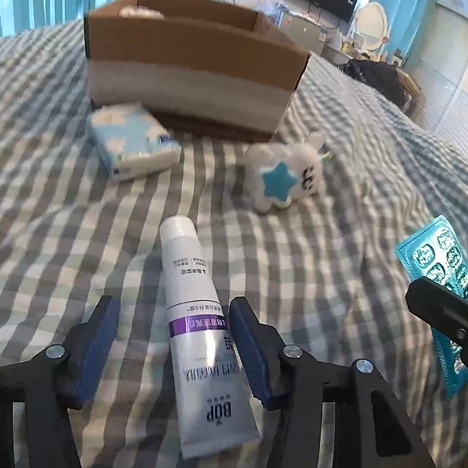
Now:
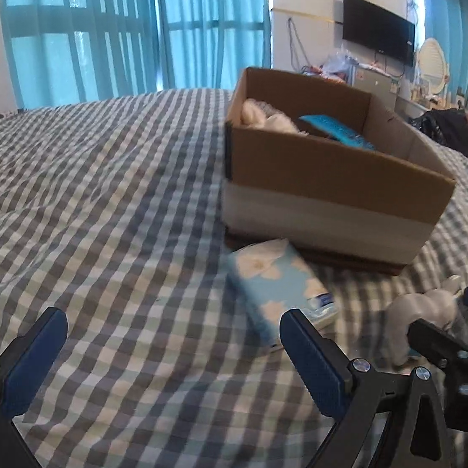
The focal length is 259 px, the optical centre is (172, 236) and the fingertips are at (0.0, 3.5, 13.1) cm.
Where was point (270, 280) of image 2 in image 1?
[117, 126]
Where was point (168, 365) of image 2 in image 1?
[33, 201]
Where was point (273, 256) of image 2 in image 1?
[124, 112]
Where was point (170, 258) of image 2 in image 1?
[45, 130]
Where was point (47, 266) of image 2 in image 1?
out of view
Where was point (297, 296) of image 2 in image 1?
[139, 135]
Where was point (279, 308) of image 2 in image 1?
[120, 142]
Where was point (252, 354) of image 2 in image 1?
[103, 185]
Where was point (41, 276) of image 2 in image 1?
out of view
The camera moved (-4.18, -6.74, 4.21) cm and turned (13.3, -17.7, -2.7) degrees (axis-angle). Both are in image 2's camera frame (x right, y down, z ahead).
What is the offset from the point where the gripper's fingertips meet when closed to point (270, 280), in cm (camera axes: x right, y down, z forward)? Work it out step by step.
In image 1: (117, 126)
Lens distortion: too large to triangulate
Depth: about 15.3 cm
Right of the camera: about 6.2 cm
Down from the camera: about 2.8 cm
From the fingertips = (right, down, depth) - fingertips = (6.2, 2.8, 15.3) - (0.0, 3.5, 13.1) = (6.2, -0.7, 2.2) cm
Between the fingers? no
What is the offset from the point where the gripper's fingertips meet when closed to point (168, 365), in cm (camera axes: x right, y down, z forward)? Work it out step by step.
In image 1: (33, 201)
Lens distortion: too large to triangulate
Depth: about 14.5 cm
Right of the camera: about -0.2 cm
Down from the camera: about 7.9 cm
From the fingertips = (right, down, depth) - fingertips = (-0.2, 7.9, 14.5) - (0.0, 3.5, 13.1) = (-0.2, 4.4, 1.4) cm
Between the fingers? no
